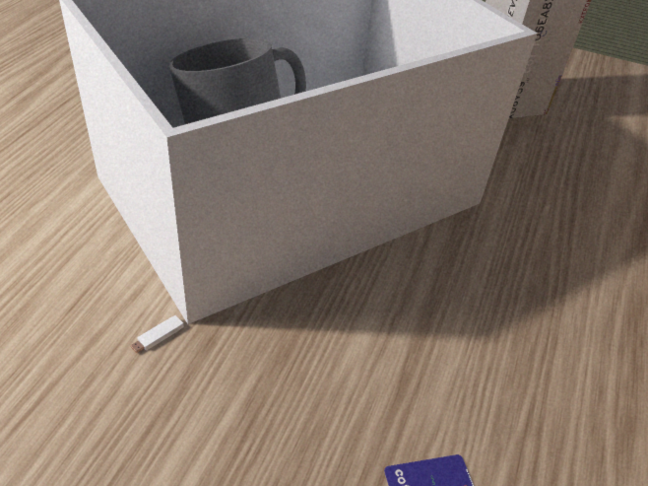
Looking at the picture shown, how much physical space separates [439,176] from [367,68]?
0.194 meters

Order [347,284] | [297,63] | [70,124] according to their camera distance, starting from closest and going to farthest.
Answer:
[347,284] < [297,63] < [70,124]

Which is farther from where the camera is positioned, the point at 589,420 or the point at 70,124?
the point at 70,124

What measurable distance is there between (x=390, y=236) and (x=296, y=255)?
0.327 ft

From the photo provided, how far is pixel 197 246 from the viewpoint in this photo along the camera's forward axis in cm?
43.3

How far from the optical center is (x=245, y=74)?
1.616 ft

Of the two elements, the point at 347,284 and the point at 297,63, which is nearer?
the point at 347,284

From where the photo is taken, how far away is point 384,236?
1.819 feet

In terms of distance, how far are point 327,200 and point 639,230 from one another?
1.038 ft

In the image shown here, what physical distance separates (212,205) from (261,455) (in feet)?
0.543

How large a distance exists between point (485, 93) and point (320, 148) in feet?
0.500

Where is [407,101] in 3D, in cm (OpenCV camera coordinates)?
(5.9, -10.1, 45.8)

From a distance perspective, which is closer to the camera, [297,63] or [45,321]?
[45,321]

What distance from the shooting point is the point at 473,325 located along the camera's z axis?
502mm

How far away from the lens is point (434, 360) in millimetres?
475

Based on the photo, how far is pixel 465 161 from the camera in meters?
0.550

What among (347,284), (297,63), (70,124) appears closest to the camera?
(347,284)

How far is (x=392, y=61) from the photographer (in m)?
0.641

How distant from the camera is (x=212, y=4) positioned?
543 millimetres

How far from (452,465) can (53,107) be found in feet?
1.739

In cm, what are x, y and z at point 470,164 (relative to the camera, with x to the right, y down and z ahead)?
(12.6, -6.8, 55.8)

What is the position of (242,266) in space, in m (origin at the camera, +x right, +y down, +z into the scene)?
(-0.060, 0.018, 0.473)

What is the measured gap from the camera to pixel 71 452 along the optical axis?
15.73 inches
